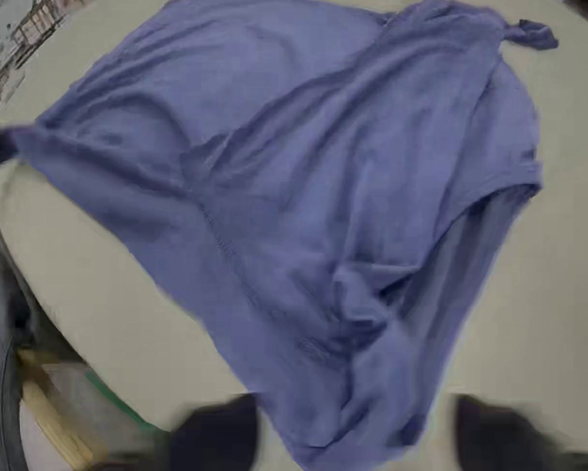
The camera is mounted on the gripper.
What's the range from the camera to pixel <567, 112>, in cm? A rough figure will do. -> 19
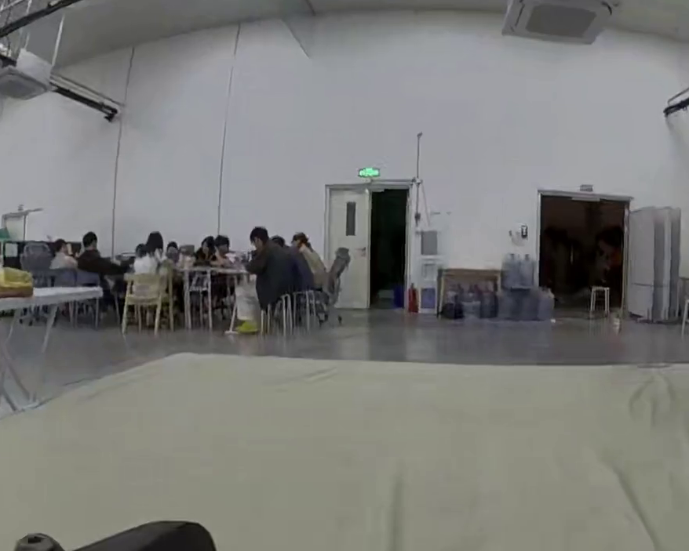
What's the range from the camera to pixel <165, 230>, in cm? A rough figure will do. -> 809
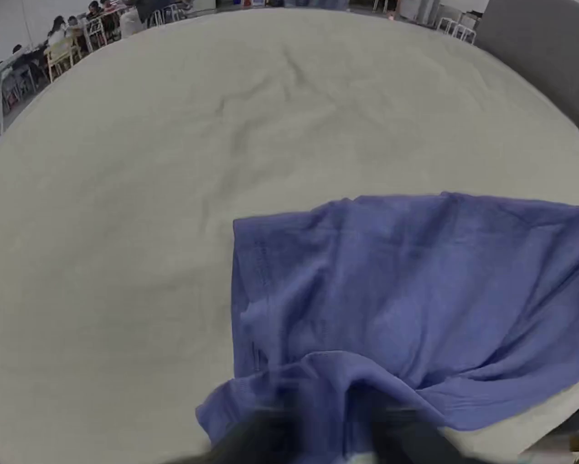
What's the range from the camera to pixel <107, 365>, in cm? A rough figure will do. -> 16
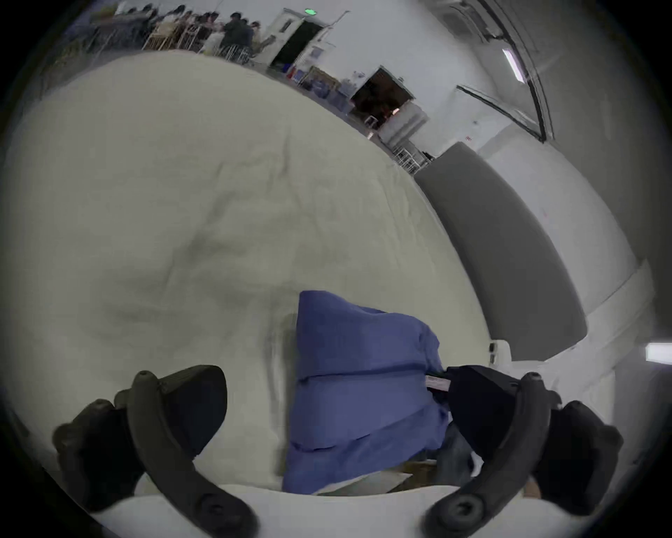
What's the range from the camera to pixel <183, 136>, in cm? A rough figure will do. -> 21
